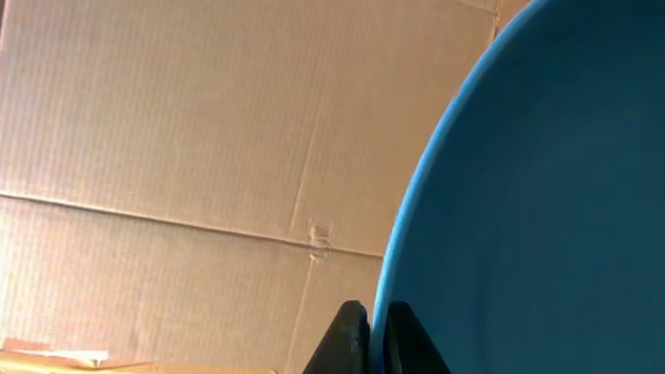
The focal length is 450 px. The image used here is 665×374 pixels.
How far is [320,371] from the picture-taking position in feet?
0.21

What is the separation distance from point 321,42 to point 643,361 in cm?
50.5

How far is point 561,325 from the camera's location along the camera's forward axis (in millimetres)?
144

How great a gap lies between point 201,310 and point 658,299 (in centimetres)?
56.7

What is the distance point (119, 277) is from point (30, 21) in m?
0.31

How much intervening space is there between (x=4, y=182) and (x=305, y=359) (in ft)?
1.45

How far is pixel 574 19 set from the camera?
4.47 inches

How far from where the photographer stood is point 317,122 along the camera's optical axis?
1.941 feet

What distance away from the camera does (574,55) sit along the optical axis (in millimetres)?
119

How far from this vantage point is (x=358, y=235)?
2.084ft

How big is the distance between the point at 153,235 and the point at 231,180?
118 millimetres

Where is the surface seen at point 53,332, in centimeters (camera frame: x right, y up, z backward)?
(-34.4, -18.0, -59.1)

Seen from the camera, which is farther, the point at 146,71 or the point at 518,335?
the point at 146,71

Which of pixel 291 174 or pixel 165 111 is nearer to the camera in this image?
pixel 165 111

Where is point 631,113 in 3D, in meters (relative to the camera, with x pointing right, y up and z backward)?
(0.094, 0.023, -0.130)

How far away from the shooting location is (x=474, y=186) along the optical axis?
0.12m

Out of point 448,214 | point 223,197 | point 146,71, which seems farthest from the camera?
point 223,197

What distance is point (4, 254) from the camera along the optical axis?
55.9 centimetres

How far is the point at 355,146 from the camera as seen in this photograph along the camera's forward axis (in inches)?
23.94

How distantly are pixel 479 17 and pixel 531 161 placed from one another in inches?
21.76

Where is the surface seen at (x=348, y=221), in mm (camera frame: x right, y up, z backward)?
(25, -49, -629)

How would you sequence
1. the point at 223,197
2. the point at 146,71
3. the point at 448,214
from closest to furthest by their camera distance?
the point at 448,214, the point at 146,71, the point at 223,197

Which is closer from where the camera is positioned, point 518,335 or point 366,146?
point 518,335
